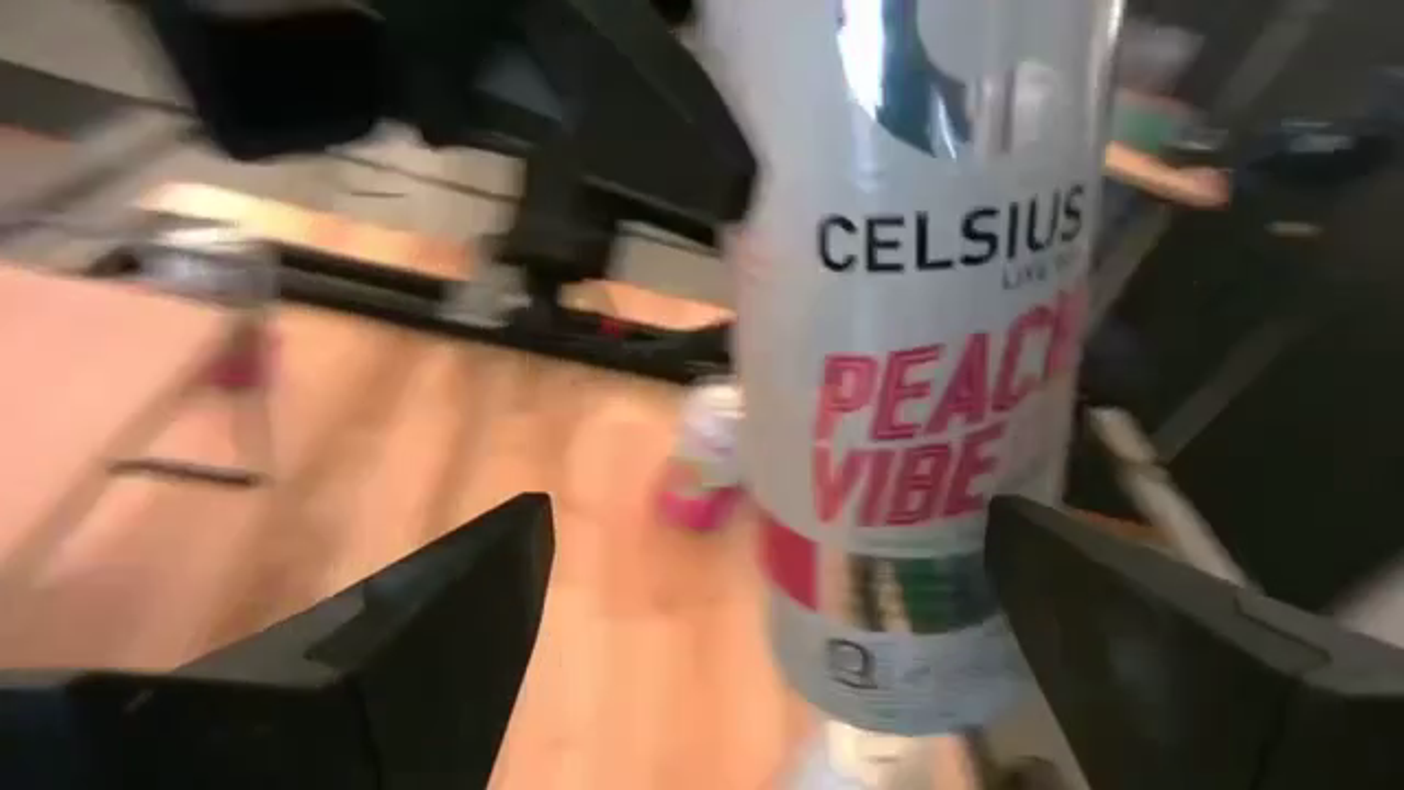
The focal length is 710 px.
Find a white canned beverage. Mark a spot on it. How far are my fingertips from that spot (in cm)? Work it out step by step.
Where the fingertips would meet: at (773, 527), depth ≈ 11.0 cm
White canned beverage: at (918, 106), depth ≈ 8.9 cm
Forward = object depth - fingertip depth = 8.9 - 11.0 = -2.1 cm
Right of the fingertips ≈ 1.6 cm
Down from the fingertips ≈ -5.6 cm
Total distance = √(forward² + right² + down²) = √((-2.1)² + 1.6² + (-5.6)²) = 6.2 cm
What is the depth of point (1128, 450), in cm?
272.8
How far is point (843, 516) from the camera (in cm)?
11.4
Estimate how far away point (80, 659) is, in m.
0.385
